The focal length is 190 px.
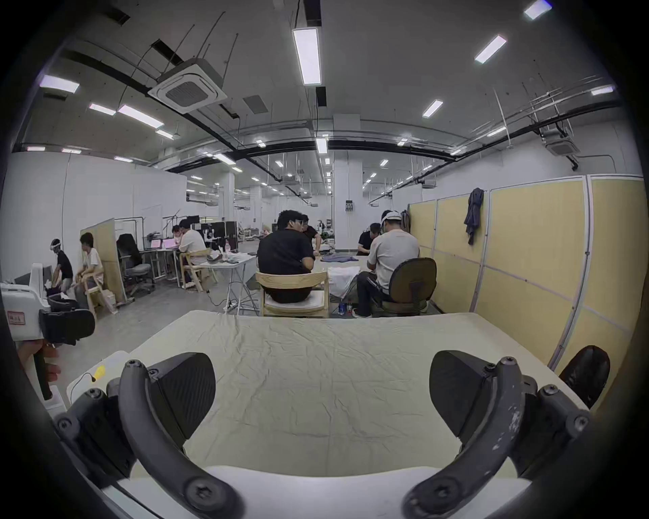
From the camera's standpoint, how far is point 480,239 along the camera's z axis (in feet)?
4.433

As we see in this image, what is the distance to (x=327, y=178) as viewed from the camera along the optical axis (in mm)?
7300

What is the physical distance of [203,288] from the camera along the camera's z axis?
297.9 centimetres

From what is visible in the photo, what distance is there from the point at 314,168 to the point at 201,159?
180.03 inches

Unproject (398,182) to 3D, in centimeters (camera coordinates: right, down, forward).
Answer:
(326.5, -344.6, 769.6)

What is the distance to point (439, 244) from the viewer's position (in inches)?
83.74

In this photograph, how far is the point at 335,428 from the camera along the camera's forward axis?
41.2cm

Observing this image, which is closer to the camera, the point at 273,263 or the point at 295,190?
the point at 273,263

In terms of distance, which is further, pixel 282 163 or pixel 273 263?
pixel 282 163

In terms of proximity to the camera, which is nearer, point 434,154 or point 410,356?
point 410,356

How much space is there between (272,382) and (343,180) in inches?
261.34

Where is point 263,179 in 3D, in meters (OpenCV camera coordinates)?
(-2.711, -3.569, 7.715)

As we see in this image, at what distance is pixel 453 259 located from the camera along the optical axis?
180.9 centimetres

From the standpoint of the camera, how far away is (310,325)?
1.027 meters

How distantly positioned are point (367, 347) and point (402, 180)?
8.585 meters

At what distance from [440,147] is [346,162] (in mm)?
3787

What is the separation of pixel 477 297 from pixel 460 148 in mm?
7228

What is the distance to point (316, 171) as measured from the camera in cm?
741.5

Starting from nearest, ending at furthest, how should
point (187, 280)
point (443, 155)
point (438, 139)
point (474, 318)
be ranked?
point (474, 318) < point (187, 280) < point (443, 155) < point (438, 139)

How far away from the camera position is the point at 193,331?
86.5 cm

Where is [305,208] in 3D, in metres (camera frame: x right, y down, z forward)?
(-0.832, -2.247, 8.096)

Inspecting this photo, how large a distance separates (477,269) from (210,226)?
699.5cm

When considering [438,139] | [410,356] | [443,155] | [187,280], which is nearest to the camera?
[410,356]
